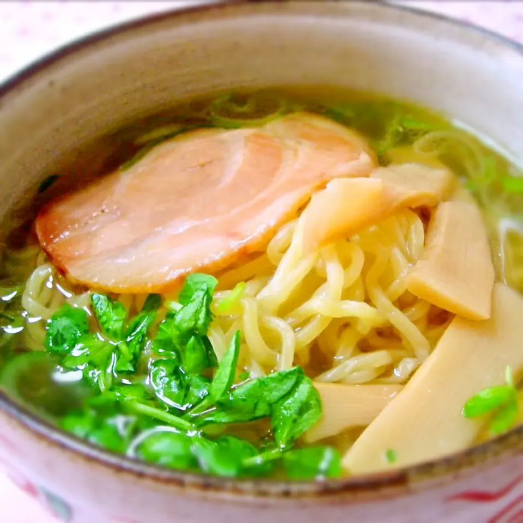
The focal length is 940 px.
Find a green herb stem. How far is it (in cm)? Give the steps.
Pixel: (159, 415)
Edge pixels: (123, 401), (196, 429)
Apparent span = √((196 - 123)² + (429 - 401)²) = 78 px
Real span ≈ 1.7 cm
Depth = focal length × real span / apparent span = 940 × 1.7 / 78 = 20.5 cm
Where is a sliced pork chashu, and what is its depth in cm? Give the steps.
Pixel: (196, 202)
Edge pixels: (52, 257), (362, 140)
Apparent span = √((362 - 52)² + (257 - 140)²) = 331 px
Real span ≈ 8.6 cm
Depth = focal length × real span / apparent span = 940 × 8.6 / 331 = 24.4 cm
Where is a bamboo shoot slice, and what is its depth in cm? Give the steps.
Pixel: (371, 200)
Edge pixels: (304, 225), (449, 171)
Apparent span = √((449 - 304)² + (225 - 171)²) = 155 px
Real span ≈ 3.8 cm
Depth = focal length × real span / apparent span = 940 × 3.8 / 155 = 23.0 cm
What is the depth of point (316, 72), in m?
0.282
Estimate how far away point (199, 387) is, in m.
0.209
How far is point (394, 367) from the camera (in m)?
0.222
